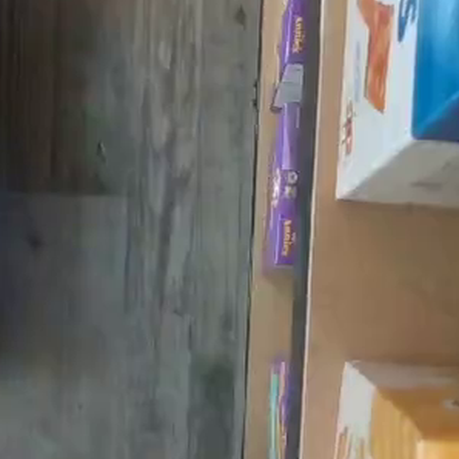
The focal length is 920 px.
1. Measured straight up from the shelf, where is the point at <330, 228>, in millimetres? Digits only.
0
